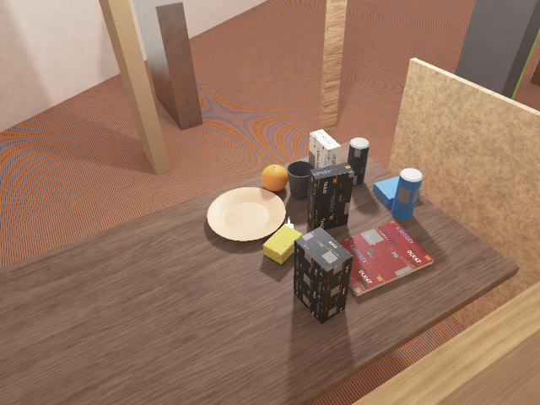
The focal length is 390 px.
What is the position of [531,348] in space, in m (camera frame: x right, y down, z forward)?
(0.168, 0.094, 0.249)

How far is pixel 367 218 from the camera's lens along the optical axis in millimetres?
1017

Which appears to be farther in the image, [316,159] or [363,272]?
[316,159]

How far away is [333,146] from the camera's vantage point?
970mm

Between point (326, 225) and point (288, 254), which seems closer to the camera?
point (288, 254)

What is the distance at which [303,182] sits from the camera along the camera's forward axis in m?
1.025

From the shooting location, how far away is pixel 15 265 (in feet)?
3.070

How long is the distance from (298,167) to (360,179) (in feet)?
0.598

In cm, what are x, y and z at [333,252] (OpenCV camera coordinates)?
(11.6, 9.2, 71.0)

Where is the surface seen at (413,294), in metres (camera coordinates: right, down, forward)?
(0.307, 0.198, 0.835)

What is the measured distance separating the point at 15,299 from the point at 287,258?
24.05 inches

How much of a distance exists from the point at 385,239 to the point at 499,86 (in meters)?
1.679

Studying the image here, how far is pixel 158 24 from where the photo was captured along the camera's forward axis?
2.145 m

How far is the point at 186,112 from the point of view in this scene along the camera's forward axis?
8.225ft

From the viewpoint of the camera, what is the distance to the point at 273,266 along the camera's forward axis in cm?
90.7

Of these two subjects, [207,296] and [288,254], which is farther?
[288,254]

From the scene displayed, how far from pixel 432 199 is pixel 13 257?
71.21 inches

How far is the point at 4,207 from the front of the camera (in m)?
2.046

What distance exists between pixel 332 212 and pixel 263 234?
6.96 inches

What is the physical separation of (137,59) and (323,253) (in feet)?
4.929

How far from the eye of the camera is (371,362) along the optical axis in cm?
74.1
